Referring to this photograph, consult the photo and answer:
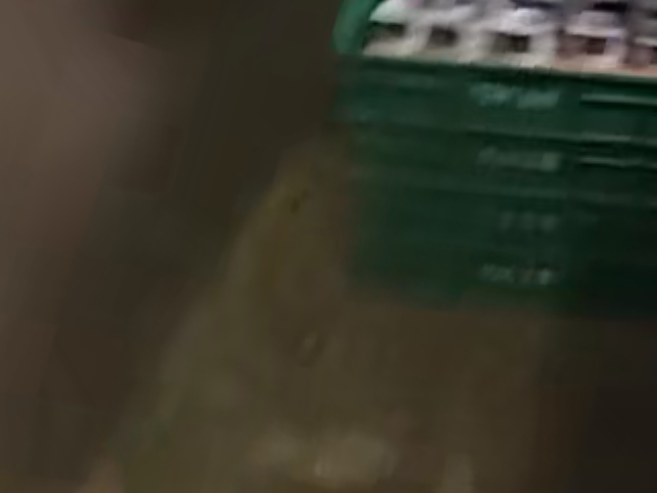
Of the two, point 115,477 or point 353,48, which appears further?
point 353,48

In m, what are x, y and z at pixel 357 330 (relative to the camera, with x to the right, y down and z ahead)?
(0.039, 0.113, 1.806)

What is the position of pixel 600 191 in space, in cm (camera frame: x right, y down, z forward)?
(35.2, -7.1, 169.8)

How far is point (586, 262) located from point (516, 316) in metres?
0.120

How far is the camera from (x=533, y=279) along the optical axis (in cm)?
181.5

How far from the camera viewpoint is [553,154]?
166.6cm

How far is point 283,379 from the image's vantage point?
1738 millimetres

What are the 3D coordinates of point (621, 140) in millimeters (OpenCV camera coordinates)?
(364, -132, 1628)

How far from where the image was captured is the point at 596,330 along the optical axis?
176.1 centimetres

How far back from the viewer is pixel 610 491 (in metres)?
1.640

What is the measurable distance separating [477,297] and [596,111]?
34.9 cm

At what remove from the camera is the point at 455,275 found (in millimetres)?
1818

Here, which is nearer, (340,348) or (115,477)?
(115,477)

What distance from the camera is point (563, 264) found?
1.796 metres

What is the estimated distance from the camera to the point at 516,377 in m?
1.738

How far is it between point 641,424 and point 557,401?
0.361 feet

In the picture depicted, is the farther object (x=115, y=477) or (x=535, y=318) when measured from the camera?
(x=535, y=318)

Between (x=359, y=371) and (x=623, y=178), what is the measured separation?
1.404ft

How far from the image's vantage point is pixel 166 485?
5.055 feet

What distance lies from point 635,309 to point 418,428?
37.7 cm

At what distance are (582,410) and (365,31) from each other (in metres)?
0.561
